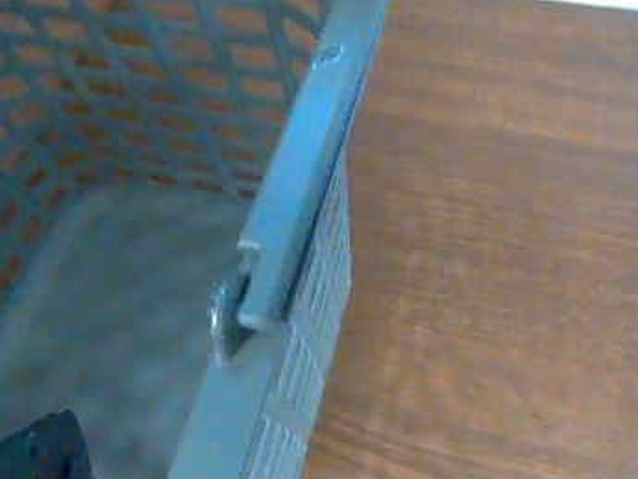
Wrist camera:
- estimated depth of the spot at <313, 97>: 17 cm
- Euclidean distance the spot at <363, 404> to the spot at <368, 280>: 9 cm
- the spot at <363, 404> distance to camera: 41 cm
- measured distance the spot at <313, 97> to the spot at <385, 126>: 34 cm
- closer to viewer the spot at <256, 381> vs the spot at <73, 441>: The spot at <73, 441>
